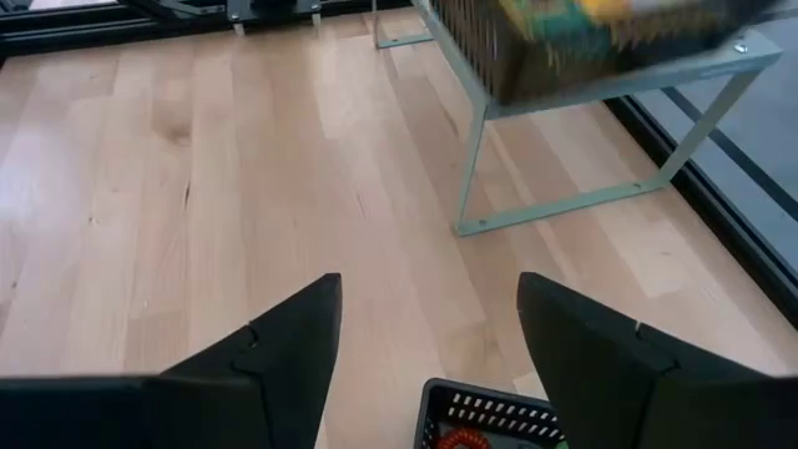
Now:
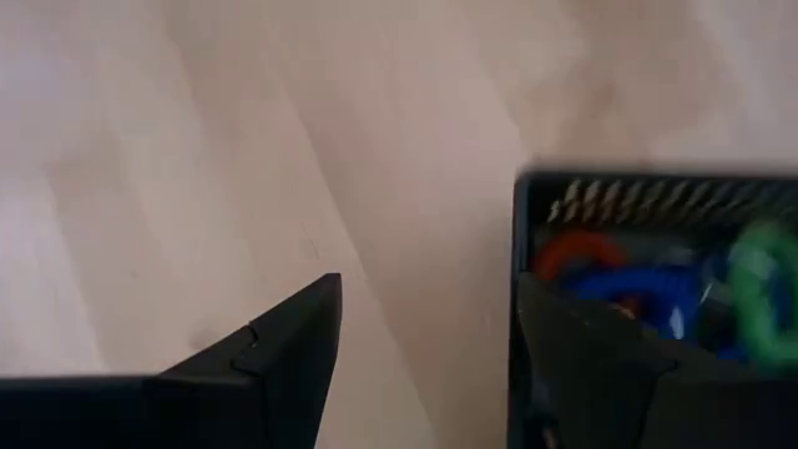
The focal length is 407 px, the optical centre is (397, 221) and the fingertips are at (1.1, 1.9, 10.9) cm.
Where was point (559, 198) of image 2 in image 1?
[453, 401]
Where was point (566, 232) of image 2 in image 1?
[459, 427]
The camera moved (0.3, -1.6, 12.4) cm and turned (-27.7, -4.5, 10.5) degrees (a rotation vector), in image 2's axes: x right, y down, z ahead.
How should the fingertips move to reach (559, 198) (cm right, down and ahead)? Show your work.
In image 1: (453, 401)
Lens distortion: small
With the camera's turn undone = (453, 401) rotated by (27.7, 4.5, -10.5) degrees = (493, 181)
Disparity in x = 493 − 559 = -66 px
Pixels from centre = 493 − 397 = 96 px
Depth = (focal length × move right − pixels from centre × move ahead) / disparity = (407 × 0.3 − 96 × 12.4) / (-66) = (122.1 − 1190.4) / (-66) = -1068.3 / (-66) = 16.2 cm
Right of the camera = (x − centre x) × depth / focal length = (559 − 397) × 16.2 / 407 = 6.4 cm
Down from the camera = (y − centre y) × depth / focal length = (198 − 221) × 16.2 / 407 = -0.9 cm
Offset = (right, down, depth) − fingertips = (6.4, -0.9, 16.2) − (1.1, 1.9, 10.9) = (5.3, -2.8, 5.3) cm
Would closing now pinch that exact spot? no
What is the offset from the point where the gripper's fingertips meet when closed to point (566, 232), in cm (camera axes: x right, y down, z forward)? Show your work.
In image 1: (459, 427)
Lens distortion: small
With the camera's turn undone = (459, 427) rotated by (27.7, 4.5, -10.5) degrees = (501, 201)
Disparity in x = 501 − 566 = -65 px
Pixels from centre = 501 − 397 = 104 px
Depth = (focal length × move right − pixels from centre × move ahead) / disparity = (407 × 0.3 − 104 × 12.4) / (-65) = (122.1 − 1289.6) / (-65) = -1167.5 / (-65) = 18.0 cm
Right of the camera = (x − centre x) × depth / focal length = (566 − 397) × 18.0 / 407 = 7.5 cm
Down from the camera = (y − centre y) × depth / focal length = (232 − 221) × 18.0 / 407 = 0.5 cm
Offset = (right, down, depth) − fingertips = (7.5, 0.5, 18.0) − (1.1, 1.9, 10.9) = (6.4, -1.4, 7.1) cm
Would closing now pinch that exact spot? no
